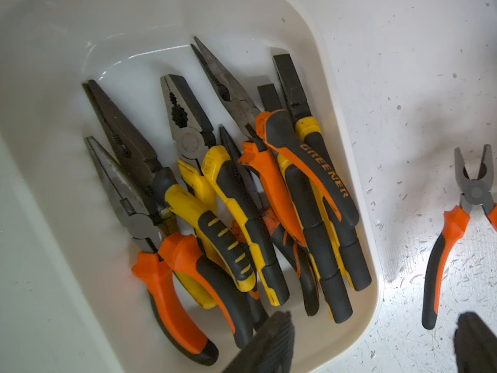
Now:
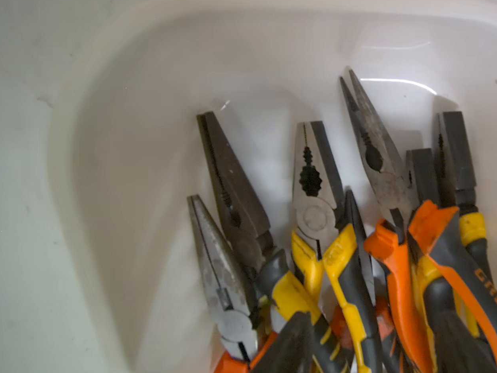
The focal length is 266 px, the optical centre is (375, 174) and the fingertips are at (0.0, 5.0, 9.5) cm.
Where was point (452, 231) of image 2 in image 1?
[277, 121]
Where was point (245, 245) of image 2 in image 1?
[138, 170]
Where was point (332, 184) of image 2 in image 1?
[195, 115]
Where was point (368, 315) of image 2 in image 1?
[248, 206]
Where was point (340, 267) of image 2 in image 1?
[215, 172]
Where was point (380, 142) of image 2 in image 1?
[223, 80]
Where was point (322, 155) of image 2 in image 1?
[183, 96]
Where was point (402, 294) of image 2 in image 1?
[272, 188]
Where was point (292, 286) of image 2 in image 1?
[181, 192]
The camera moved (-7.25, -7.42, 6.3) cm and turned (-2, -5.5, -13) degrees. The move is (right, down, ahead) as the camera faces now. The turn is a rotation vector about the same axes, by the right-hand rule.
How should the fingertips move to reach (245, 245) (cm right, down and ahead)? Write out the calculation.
In image 1: (138, 170)
Lens distortion: small
With the camera's turn undone = (138, 170) rotated by (2, 5.5, 13) degrees = (187, 115)
Parallax in y = 115 - 245 = -130 px
Pixels from centre = 115 - 174 = -59 px
Depth = (focal length * move down - pixels from centre * move ahead) / parallax = (266 * (-7.42) - (-59) * 6.3) / (-130) = (-1973.72 - (-371.7)) / (-130) = -1602.02 / (-130) = 12.3 cm
Right of the camera ~ -6.0 cm
Down from the camera ~ 3.1 cm
From the fingertips = (right, down, depth) - fingertips = (-6.0, 3.1, 12.3) - (0.0, 5.0, 9.5) = (-6.0, -1.9, 2.8) cm
Between the fingers? no
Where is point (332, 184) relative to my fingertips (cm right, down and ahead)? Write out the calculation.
In image 1: (195, 115)
Lens distortion: small
With the camera's turn undone = (195, 115) rotated by (2, 5.5, 13) degrees = (246, 74)
Parallax in y = 74 - 184 = -110 px
Pixels from centre = 74 - 174 = -100 px
Depth = (focal length * move down - pixels from centre * move ahead) / parallax = (266 * (-7.42) - (-100) * 6.3) / (-110) = (-1973.72 - (-630)) / (-110) = -1343.72 / (-110) = 12.2 cm
Right of the camera = (x - centre x) * depth / focal length = (332 - 375) * 12.2 / 266 = -2.0 cm
Down from the camera = (y - centre y) * depth / focal length = (184 - 174) * 12.2 / 266 = 0.5 cm
From the fingertips = (right, down, depth) - fingertips = (-2.0, 0.5, 12.2) - (0.0, 5.0, 9.5) = (-2.0, -4.5, 2.7) cm
Between the fingers? no
